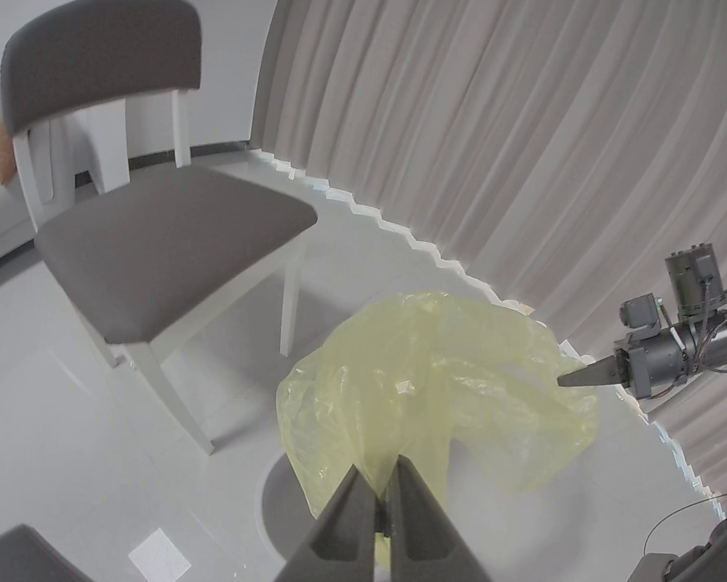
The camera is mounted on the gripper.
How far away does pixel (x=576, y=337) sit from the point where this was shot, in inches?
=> 43.5
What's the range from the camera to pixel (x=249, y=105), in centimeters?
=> 171.5
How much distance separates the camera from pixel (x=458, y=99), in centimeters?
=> 110.3
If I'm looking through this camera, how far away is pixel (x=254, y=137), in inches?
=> 75.1
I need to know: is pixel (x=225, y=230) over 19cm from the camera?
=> yes
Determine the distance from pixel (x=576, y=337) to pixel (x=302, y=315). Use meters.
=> 1.350
